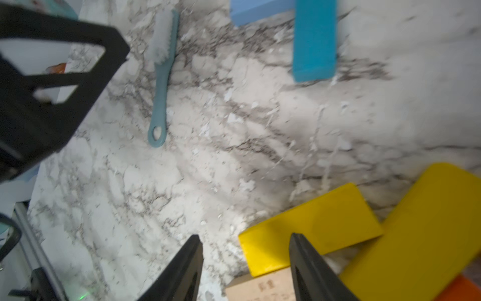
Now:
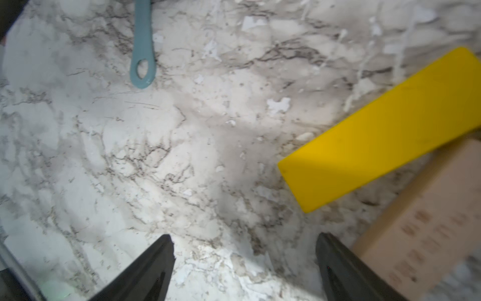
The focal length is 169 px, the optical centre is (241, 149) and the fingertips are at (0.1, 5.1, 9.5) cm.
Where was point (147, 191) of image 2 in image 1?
[152, 228]
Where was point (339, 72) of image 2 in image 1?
[288, 171]
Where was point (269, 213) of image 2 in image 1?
[234, 265]
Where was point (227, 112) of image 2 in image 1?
[212, 181]
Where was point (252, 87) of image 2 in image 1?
[230, 167]
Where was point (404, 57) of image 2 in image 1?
[330, 171]
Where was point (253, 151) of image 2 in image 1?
[227, 215]
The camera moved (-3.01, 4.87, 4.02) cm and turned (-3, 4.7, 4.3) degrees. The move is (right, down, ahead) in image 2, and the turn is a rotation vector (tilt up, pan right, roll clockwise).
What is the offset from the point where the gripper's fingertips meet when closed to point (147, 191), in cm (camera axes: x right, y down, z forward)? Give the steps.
In image 1: (152, 228)
Lens distortion: small, but non-square pixels can throw off triangulation
Depth by eye ≈ 15.3 cm
Right of the camera ≈ -8.5 cm
Down from the camera ≈ 3.5 cm
From the fingertips = (right, down, depth) − fingertips = (-8.5, 3.5, 15.3) − (0.1, 5.1, 9.5) = (-8.6, -1.6, 5.8) cm
Between the fingers? no
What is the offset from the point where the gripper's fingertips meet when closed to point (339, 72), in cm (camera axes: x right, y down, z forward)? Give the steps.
In image 1: (288, 171)
Lens distortion: small, but non-square pixels can throw off triangulation
Depth by eye ≈ 9.8 cm
Right of the camera ≈ 5.7 cm
Down from the camera ≈ -4.2 cm
From the fingertips = (right, down, depth) − fingertips = (5.7, -4.2, 9.8) − (0.1, 5.1, 9.5) = (5.6, -9.3, 0.3) cm
Between the fingers? no
